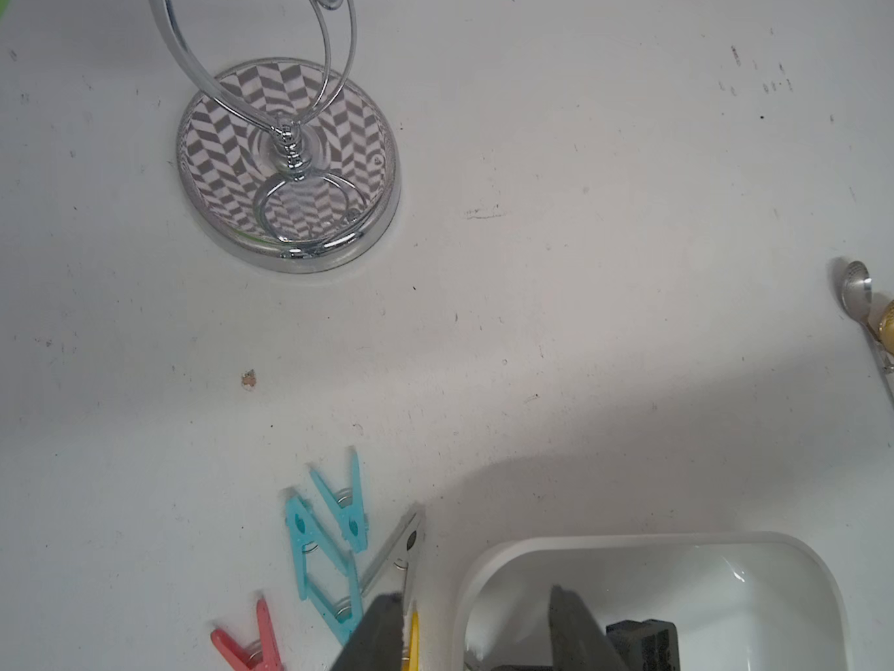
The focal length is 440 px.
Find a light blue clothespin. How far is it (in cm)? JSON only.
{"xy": [310, 536], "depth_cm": 27.2}
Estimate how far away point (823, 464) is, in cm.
37.0
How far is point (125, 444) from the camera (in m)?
0.27
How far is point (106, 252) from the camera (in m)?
0.29
